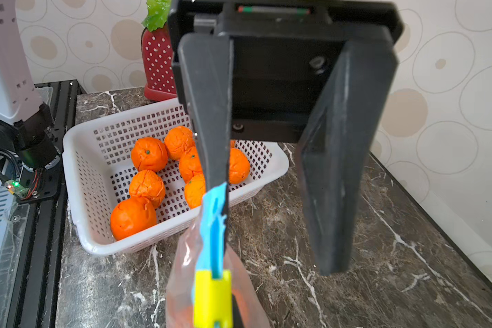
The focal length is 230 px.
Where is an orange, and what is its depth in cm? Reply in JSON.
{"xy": [147, 186], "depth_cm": 41.2}
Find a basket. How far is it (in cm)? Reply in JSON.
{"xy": [99, 142], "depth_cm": 46.2}
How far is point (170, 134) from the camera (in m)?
0.486
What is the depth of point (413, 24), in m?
0.490
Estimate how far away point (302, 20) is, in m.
0.096
